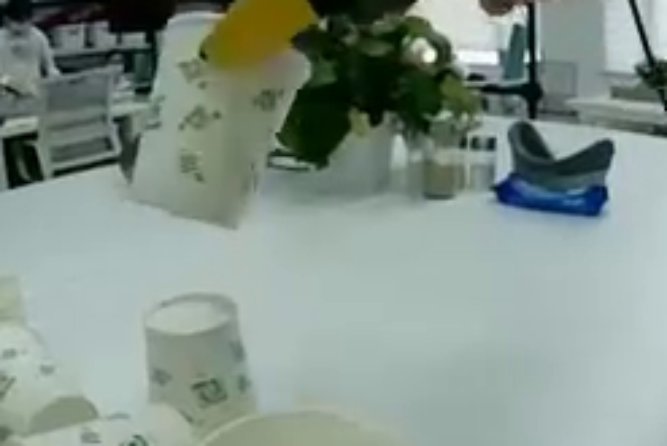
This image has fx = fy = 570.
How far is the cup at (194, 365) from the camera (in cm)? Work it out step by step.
Real span ≈ 5.2 cm
Edges: (150, 375), (243, 355)
Span in pixels = √((243 − 150)² + (375 − 355)²) = 95 px
Distance from the camera = focal length × real span ÷ span in pixels = 570 × 5.2 ÷ 95 = 31.2 cm
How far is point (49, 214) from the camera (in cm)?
87.5
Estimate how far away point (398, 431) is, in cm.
33.8
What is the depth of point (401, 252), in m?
0.641
